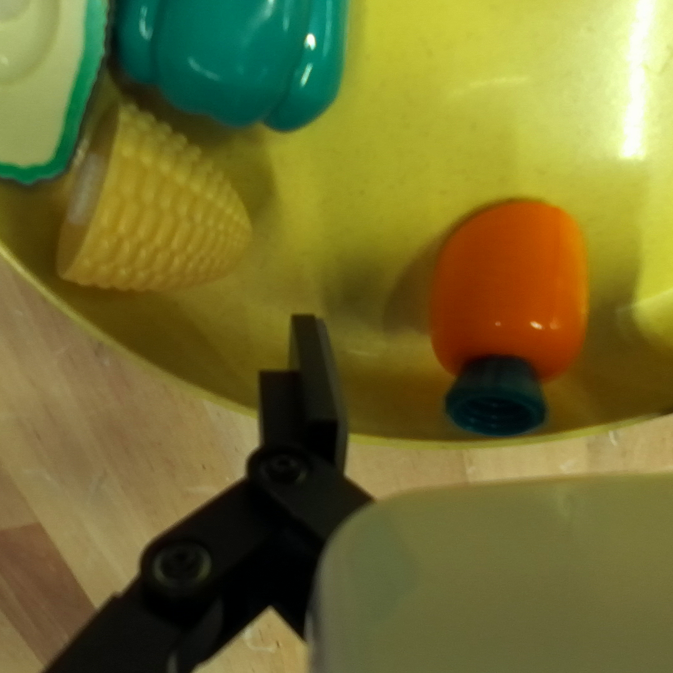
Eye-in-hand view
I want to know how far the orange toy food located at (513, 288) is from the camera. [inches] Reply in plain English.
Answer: Relative to the camera, the orange toy food located at (513, 288) sits at a depth of 5.7 inches.
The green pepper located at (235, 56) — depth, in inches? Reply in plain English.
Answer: Seen from the camera, the green pepper located at (235, 56) lies at a depth of 4.7 inches.
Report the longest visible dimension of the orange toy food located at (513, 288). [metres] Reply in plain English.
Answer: Along its longest axis, the orange toy food located at (513, 288) measures 0.054 metres.
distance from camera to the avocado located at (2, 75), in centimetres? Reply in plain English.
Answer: The distance between the lens and the avocado located at (2, 75) is 12.6 centimetres.
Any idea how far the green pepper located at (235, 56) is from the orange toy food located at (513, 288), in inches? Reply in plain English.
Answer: Between the green pepper located at (235, 56) and the orange toy food located at (513, 288), the distance is 3.0 inches.
